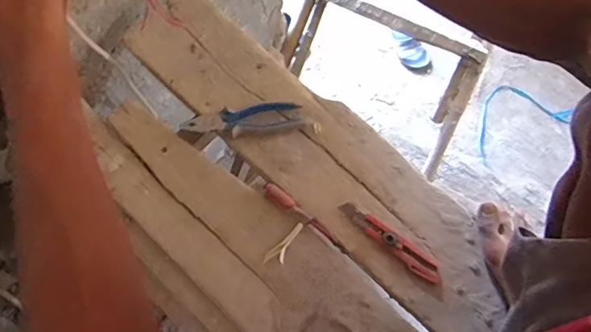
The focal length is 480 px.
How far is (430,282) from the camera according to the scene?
697 millimetres

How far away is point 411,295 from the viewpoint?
0.70 metres

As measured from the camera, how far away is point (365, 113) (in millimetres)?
2019

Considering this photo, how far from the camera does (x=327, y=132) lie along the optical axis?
0.76 m

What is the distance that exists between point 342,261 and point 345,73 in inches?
54.58

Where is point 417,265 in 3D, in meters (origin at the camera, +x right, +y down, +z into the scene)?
(0.179, 0.146, 0.703)

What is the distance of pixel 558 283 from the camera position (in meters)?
0.41

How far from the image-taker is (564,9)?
0.34 metres

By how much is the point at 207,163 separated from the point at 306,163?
0.16 metres

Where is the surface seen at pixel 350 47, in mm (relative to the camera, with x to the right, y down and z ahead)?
(229, -494, 1986)

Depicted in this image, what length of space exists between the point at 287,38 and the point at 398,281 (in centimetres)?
130.8

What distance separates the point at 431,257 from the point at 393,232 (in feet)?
0.22

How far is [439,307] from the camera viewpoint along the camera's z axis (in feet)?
2.27

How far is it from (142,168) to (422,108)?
144.9 cm

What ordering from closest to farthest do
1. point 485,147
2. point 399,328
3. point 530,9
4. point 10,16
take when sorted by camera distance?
point 10,16
point 530,9
point 399,328
point 485,147

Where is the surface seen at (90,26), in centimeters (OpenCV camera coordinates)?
(-34.9, -23.7, 81.5)

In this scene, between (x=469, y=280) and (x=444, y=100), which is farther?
(x=444, y=100)

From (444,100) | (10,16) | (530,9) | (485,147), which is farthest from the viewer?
(485,147)

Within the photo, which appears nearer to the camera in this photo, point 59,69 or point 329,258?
point 59,69

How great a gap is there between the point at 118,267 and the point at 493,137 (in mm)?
1891

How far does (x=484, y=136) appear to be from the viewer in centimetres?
193.9

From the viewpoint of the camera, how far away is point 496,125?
75.87 inches

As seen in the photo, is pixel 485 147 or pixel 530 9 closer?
pixel 530 9
